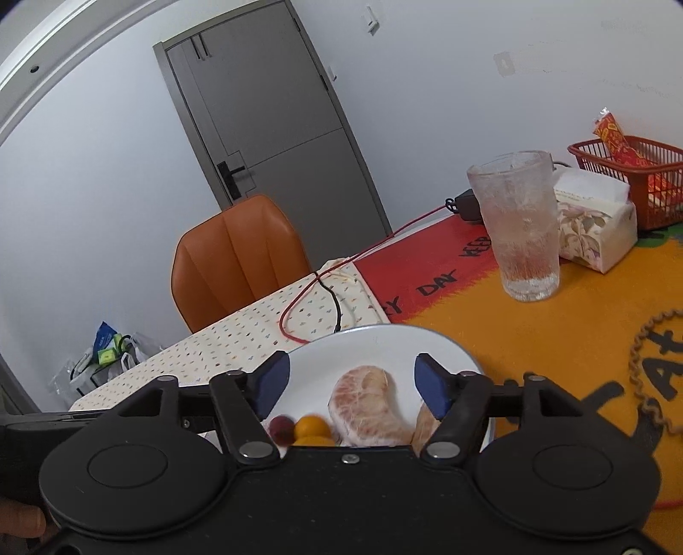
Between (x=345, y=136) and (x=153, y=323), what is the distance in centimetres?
172.7

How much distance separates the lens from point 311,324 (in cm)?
40.0

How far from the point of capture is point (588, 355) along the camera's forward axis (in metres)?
0.18

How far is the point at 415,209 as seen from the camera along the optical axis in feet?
4.83

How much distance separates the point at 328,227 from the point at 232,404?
1.91 m

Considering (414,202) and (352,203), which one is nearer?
(414,202)

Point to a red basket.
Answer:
[632, 179]

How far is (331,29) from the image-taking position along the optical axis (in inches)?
47.04

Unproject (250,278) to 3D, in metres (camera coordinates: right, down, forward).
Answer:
(-0.334, -0.010, 1.026)

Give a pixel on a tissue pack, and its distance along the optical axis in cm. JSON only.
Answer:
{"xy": [593, 226], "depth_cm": 23.2}

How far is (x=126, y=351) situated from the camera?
1.62 meters

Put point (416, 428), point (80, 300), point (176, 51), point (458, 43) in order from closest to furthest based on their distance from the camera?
point (416, 428)
point (458, 43)
point (176, 51)
point (80, 300)

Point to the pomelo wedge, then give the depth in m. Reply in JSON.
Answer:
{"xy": [367, 399], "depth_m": 0.216}

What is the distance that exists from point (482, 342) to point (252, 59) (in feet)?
6.48

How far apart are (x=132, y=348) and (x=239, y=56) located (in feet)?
6.21

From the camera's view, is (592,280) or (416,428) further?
(592,280)

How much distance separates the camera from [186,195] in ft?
5.47

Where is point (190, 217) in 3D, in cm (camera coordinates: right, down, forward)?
(-96.5, -38.4, 171.8)

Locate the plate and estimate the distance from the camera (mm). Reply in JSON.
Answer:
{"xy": [384, 342], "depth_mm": 252}

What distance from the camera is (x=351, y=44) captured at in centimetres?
112.7

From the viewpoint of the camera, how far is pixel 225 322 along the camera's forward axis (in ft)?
1.75
